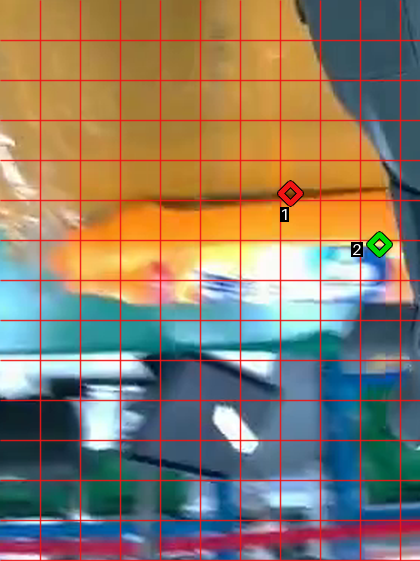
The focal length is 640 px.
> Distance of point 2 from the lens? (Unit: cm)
41.5 cm
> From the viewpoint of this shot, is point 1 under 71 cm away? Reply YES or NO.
YES
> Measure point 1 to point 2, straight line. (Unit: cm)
7.7 cm
